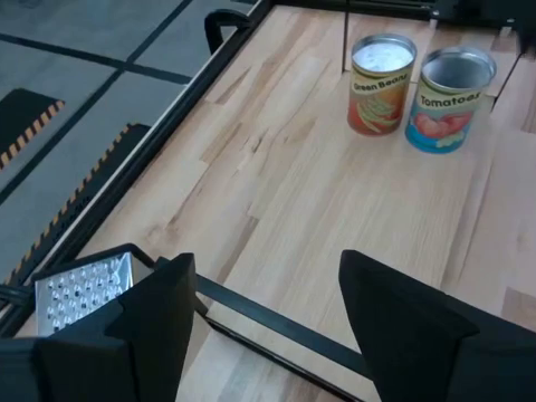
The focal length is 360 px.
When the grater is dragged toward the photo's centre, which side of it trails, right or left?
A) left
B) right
A) left

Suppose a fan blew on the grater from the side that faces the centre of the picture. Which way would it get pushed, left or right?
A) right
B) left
B) left

